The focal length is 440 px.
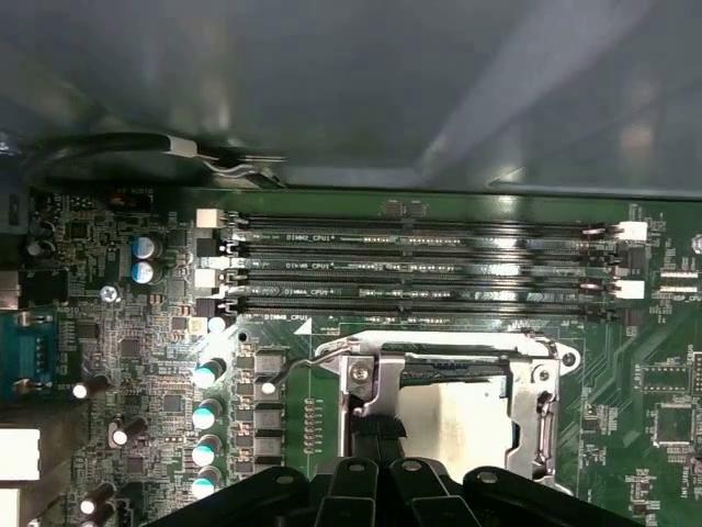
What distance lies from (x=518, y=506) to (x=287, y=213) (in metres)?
0.119

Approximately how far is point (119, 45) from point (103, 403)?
14.3cm

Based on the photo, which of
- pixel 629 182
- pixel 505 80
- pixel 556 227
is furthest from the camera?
pixel 556 227

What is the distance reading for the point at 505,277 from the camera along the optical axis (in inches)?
6.59

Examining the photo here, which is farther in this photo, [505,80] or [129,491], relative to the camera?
[129,491]

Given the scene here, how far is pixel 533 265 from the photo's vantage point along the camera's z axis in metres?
0.168

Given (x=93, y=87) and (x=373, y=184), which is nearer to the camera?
(x=93, y=87)

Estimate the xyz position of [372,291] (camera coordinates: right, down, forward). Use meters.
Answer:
(0.009, 0.008, 0.167)

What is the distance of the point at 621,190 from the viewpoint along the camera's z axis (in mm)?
161

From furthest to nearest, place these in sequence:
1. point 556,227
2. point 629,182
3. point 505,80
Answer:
point 556,227
point 629,182
point 505,80

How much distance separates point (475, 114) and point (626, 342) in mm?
132

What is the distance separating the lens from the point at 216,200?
165mm

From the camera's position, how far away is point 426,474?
0.361 ft

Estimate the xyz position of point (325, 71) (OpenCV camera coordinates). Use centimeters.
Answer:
(-0.4, -3.5, 7.7)

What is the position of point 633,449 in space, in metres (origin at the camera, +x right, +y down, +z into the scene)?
(0.115, 0.073, 0.174)

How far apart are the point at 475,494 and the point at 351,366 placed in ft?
0.230

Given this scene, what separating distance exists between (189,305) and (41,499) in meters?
0.082

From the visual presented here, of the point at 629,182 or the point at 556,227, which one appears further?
the point at 556,227

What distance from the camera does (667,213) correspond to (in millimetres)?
171

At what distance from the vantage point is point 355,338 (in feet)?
0.548

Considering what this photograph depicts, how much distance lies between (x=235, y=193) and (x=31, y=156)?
70mm

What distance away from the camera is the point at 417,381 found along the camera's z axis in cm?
16.2

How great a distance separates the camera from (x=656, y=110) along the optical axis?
0.080 m
